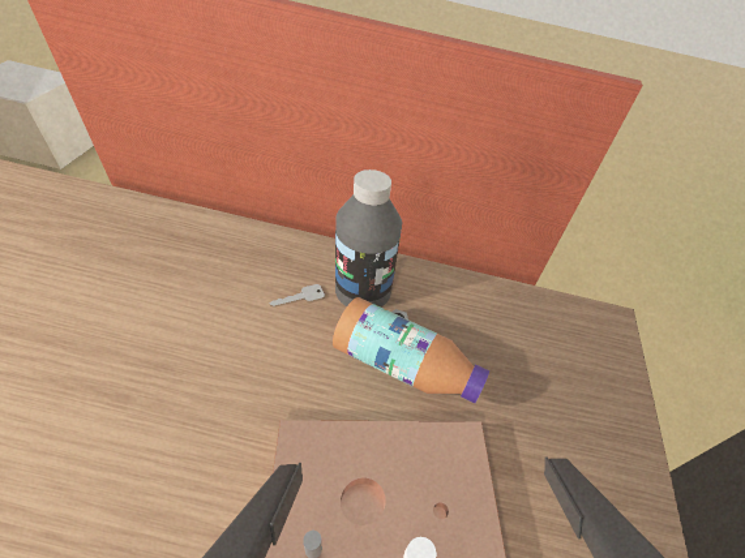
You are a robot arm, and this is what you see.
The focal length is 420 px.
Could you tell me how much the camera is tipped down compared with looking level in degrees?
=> 46
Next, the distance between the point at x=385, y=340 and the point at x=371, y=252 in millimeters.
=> 77
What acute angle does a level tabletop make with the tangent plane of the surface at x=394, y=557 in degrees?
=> 0
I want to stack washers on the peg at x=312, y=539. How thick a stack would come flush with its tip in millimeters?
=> 27
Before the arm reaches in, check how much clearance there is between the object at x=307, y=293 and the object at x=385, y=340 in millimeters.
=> 47
